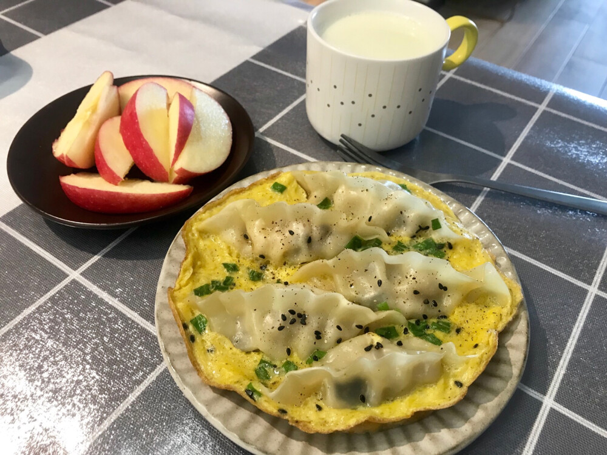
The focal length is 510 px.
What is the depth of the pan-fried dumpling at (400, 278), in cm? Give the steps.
Opposite edges: (300, 268), (510, 300)
Real span ≈ 10.9 cm
Span in pixels = √((510 − 300)² + (300 − 268)²) = 212 px
Depth = focal length × real span ÷ span in pixels = 510 × 10.9 ÷ 212 = 26.2 cm
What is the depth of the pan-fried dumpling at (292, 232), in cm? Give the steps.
Opposite edges: (197, 227), (387, 240)
Real span ≈ 10.6 cm
Span in pixels = √((387 − 197)² + (240 − 227)²) = 190 px
Depth = focal length × real span ÷ span in pixels = 510 × 10.6 ÷ 190 = 28.5 cm
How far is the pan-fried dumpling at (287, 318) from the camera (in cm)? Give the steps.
Opposite edges: (207, 321), (405, 321)
Real span ≈ 9.7 cm
Span in pixels = 405 − 207 = 198 px
Depth = focal length × real span ÷ span in pixels = 510 × 9.7 ÷ 198 = 25.0 cm
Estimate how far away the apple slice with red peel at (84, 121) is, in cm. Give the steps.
Opposite edges: (113, 75), (57, 159)
Real span ≈ 6.9 cm
Span in pixels = √((113 − 57)² + (159 − 75)²) = 101 px
Depth = focal length × real span ÷ span in pixels = 510 × 6.9 ÷ 101 = 34.8 cm
